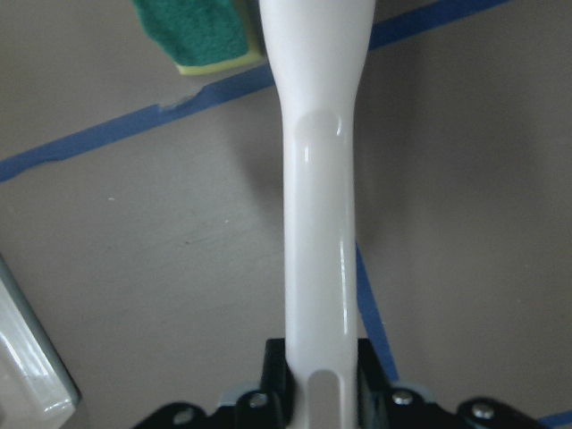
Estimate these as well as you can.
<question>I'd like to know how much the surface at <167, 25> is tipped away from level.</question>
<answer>approx. 7°</answer>
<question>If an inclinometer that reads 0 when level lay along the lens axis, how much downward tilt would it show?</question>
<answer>approx. 72°</answer>
